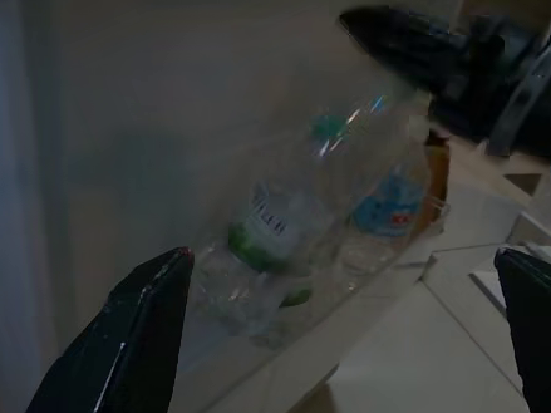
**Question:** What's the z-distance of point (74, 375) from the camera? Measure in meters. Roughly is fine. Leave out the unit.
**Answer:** 0.07

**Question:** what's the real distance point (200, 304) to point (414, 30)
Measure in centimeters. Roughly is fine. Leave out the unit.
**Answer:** 20

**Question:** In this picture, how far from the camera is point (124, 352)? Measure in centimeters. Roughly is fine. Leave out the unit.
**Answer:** 7

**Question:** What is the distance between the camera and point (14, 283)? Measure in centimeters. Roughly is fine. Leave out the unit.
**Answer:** 22

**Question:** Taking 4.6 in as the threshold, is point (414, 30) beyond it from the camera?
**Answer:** Yes.

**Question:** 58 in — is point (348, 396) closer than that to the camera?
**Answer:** Yes.

